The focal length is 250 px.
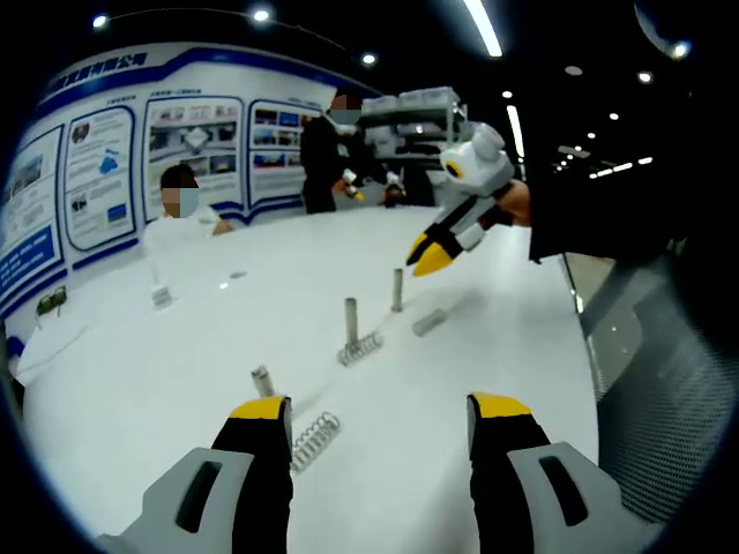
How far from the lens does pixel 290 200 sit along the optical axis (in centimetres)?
240.1

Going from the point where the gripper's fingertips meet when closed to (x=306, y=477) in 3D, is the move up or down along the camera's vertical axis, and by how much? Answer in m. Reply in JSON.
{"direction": "down", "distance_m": 0.070}

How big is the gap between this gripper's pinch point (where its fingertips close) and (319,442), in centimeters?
7.8

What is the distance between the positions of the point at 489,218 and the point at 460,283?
18.6 cm

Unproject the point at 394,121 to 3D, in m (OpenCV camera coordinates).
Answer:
(0.235, -2.003, 2.566)

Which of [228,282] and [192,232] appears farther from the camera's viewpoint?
[192,232]

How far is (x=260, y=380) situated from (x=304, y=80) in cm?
301.3

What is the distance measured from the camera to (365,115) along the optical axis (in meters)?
2.396

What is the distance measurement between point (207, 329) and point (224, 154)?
2111mm

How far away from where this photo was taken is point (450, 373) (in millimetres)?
217

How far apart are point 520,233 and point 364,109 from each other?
2.450 meters

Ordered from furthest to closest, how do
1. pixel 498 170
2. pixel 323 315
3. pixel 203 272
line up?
pixel 203 272 > pixel 323 315 > pixel 498 170

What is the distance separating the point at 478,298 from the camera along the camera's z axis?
36.5cm

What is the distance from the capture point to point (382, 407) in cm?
18.2

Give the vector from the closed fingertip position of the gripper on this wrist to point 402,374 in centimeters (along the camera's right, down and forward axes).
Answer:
(2.2, 2.8, 10.3)

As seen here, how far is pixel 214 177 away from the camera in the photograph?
1629 mm

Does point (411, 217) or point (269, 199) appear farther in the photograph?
point (269, 199)

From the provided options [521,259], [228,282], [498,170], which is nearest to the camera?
[498,170]

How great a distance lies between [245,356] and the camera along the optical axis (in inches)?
9.05

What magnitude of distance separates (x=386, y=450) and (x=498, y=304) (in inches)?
11.23

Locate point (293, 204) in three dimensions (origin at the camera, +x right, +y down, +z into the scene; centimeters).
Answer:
(-88.1, -84.6, 245.6)

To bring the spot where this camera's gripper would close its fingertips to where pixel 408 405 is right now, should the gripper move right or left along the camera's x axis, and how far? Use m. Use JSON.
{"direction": "right", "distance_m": 0.024}

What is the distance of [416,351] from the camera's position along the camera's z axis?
0.249m

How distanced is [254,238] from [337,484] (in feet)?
2.634

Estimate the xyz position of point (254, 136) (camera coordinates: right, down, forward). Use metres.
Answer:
(-1.131, -1.371, 1.795)

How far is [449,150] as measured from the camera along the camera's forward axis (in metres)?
0.252

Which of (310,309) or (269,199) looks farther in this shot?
(269,199)
